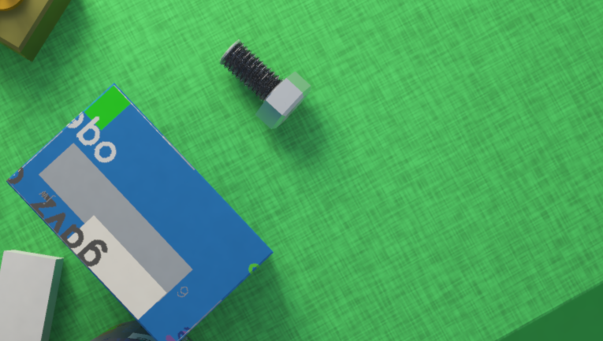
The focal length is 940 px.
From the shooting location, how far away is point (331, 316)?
57.6 centimetres

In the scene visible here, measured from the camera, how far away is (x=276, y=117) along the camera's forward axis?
0.56 metres

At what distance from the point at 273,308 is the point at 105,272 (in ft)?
0.60

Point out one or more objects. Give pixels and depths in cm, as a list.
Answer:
- bolt (266, 84): 56.1 cm
- box (139, 217): 41.3 cm

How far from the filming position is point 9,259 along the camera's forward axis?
1.782 feet

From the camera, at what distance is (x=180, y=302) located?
0.41 m

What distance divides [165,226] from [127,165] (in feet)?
0.10

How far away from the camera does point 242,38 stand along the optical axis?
58.4cm

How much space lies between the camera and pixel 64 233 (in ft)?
1.35

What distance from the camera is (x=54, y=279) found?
0.55m

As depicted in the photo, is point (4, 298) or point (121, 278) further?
point (4, 298)

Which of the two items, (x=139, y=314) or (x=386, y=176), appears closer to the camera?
(x=139, y=314)

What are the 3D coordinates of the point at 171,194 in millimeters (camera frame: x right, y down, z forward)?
(-57, 11, 414)

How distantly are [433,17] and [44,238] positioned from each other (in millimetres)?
278

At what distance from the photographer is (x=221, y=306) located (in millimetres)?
573

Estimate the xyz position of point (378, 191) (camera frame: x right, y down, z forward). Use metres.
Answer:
(0.048, 0.013, 0.583)

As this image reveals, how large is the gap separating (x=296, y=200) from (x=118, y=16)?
15.9cm

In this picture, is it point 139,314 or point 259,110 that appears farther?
point 259,110
